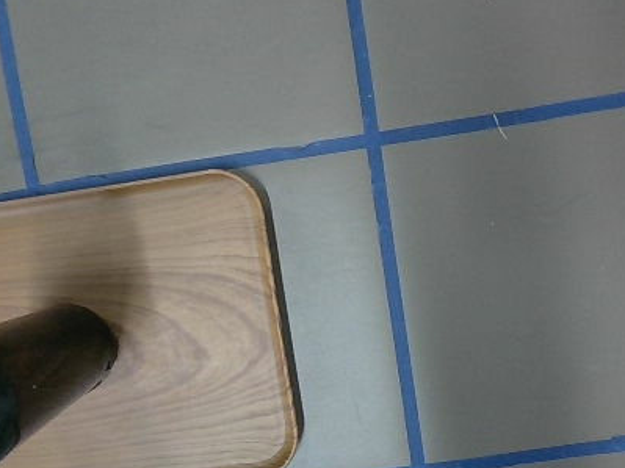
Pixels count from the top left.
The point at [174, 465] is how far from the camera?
532 millimeters
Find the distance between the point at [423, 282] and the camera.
508 millimeters
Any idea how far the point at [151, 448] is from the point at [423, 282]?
233 millimeters
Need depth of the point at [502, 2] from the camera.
489 millimeters
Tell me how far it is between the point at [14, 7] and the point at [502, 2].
336 millimeters
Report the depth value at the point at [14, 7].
521 millimeters
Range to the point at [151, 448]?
533 millimeters
